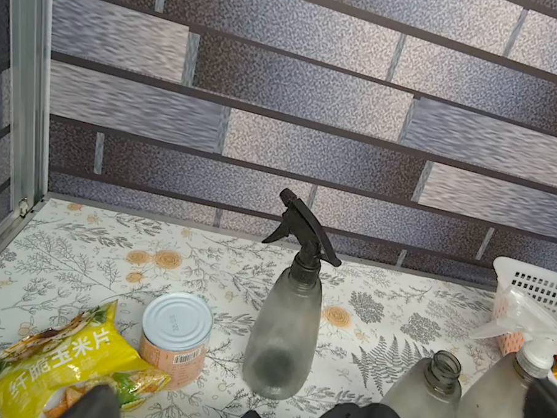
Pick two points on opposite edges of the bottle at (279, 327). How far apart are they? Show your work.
Physical size ~ 20.5 cm
Edges: (260, 394), (312, 214)
Size in pixels = sqrt((312 - 260)**2 + (394 - 214)**2) = 187 px
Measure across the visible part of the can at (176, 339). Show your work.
Physical size ~ 6.6 cm
Edges: (142, 333), (207, 345)
Size in pixels = sqrt((207 - 142)**2 + (345 - 333)**2) = 66 px
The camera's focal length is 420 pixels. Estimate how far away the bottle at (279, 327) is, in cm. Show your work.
Depth = focal length * physical size / size in pixels = 420 * 20.5 / 187 = 46.0 cm
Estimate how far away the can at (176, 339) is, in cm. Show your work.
Depth = focal length * physical size / size in pixels = 420 * 6.6 / 66 = 42.0 cm
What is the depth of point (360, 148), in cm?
70.5
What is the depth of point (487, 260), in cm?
82.5
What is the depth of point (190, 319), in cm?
45.5
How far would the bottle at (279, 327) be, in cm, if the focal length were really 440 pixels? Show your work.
Depth = focal length * physical size / size in pixels = 440 * 20.5 / 187 = 48.2 cm
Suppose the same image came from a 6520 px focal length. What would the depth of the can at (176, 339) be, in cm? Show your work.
Depth = focal length * physical size / size in pixels = 6520 * 6.6 / 66 = 652.0 cm
